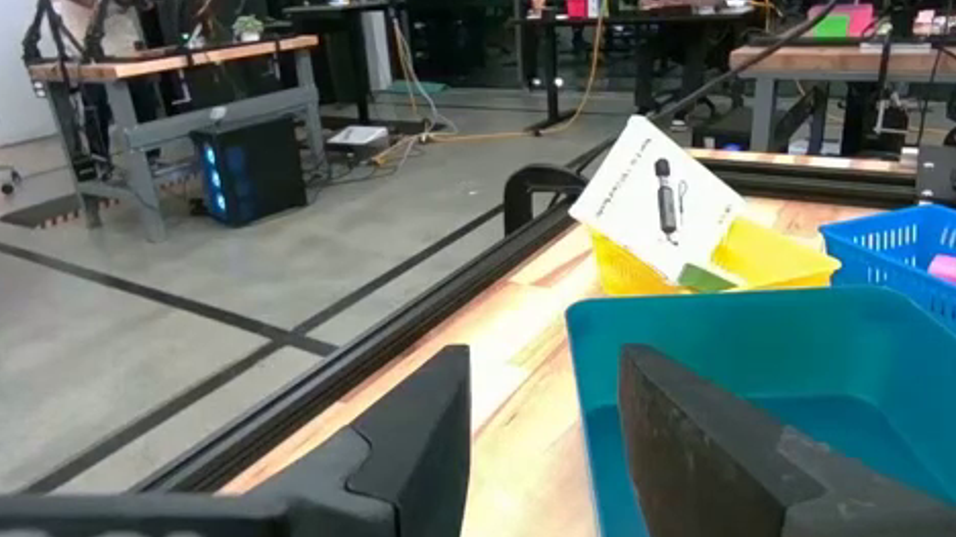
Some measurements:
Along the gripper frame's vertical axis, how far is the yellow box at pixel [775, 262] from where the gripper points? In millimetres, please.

110 down

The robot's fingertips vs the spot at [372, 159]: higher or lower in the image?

lower

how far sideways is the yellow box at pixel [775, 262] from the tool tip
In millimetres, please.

193 to the right

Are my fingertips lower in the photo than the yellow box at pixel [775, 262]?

yes

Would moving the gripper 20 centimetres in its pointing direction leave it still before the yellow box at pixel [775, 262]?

yes

